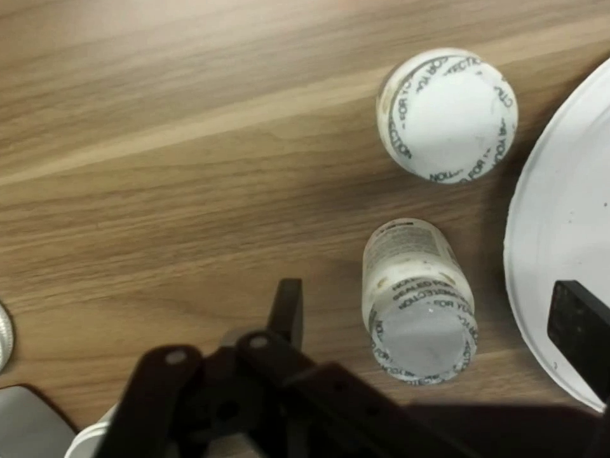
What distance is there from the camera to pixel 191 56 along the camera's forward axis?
230mm

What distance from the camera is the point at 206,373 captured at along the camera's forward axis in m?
0.11

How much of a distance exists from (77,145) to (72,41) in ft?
0.17

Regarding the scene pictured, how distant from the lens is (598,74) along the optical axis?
7.48 inches

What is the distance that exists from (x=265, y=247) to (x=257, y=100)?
0.08 m

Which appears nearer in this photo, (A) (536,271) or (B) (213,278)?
(A) (536,271)

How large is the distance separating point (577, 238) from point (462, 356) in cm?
11.0

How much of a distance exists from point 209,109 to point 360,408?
0.19 metres

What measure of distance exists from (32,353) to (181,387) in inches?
9.89

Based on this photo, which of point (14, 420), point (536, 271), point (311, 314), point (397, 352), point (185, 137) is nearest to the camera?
point (397, 352)

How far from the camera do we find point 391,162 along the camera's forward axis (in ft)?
0.76

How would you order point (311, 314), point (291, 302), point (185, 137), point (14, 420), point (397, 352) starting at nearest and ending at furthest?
point (291, 302)
point (397, 352)
point (185, 137)
point (311, 314)
point (14, 420)

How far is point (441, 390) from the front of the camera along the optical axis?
0.27 meters

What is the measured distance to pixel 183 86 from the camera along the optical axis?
0.24m

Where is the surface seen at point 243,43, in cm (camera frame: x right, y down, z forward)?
(-2.9, -8.8, 22.5)

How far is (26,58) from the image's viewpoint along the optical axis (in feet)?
0.80

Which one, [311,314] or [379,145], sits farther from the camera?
[311,314]

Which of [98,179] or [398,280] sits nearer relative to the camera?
[398,280]

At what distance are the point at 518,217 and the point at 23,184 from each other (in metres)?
0.26

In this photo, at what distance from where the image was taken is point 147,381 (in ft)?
0.33

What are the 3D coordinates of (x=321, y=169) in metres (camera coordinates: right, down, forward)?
(0.008, -0.030, 0.238)

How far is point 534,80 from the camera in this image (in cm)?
21.1

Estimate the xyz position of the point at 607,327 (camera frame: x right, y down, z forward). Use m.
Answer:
(0.082, 0.027, 0.120)
